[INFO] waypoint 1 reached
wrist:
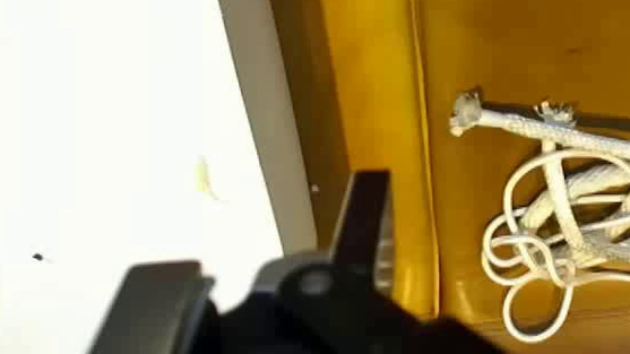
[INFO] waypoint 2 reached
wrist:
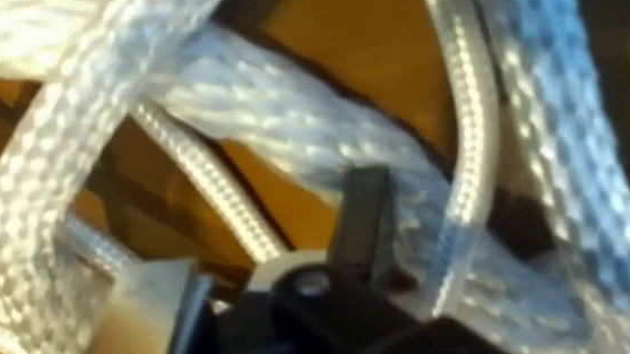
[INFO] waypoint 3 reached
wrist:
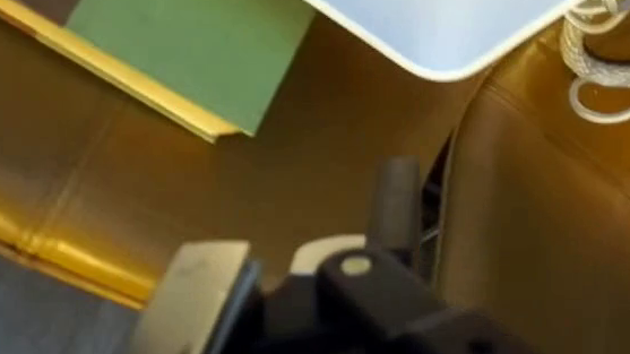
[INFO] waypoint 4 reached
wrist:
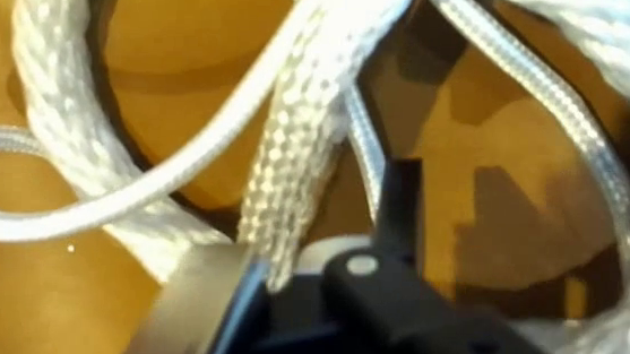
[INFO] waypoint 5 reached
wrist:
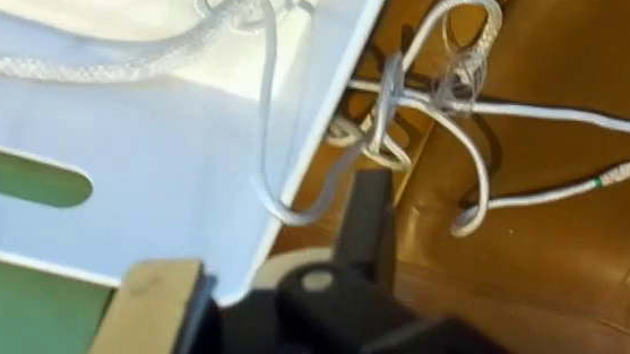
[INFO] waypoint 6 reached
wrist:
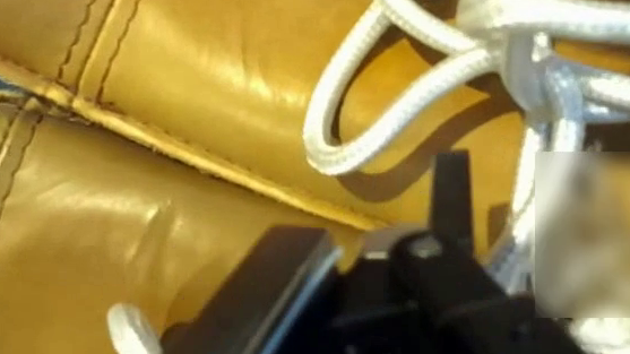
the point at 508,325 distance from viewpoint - 9.4 cm
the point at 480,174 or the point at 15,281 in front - The point at 480,174
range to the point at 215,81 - 24.2 cm
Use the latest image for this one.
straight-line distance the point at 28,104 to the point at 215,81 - 5.3 cm
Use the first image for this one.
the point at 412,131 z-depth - 63.8 cm
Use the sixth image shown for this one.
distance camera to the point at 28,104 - 25.3 cm
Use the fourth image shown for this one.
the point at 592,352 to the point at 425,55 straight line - 8.1 cm
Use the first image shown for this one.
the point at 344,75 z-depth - 61.0 cm
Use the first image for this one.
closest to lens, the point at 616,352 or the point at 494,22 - The point at 494,22
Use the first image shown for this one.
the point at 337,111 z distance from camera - 63.3 cm
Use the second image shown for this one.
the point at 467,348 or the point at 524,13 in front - The point at 467,348
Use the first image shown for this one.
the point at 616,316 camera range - 72.9 cm
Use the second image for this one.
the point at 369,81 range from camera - 15.5 cm
